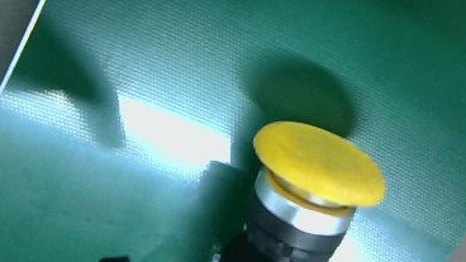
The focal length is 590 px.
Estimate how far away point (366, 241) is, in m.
0.19
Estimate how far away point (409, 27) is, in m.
0.17
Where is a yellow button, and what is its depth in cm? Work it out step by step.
Pixel: (315, 161)
Endpoints: (255, 139), (384, 188)
Size in the image = √((384 − 255)² + (188 − 139)²) = 138 px
True size ≈ 3.7 cm
Depth = focal length × true size / size in the image = 590 × 3.7 / 138 = 15.8 cm
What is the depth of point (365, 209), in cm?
18.6
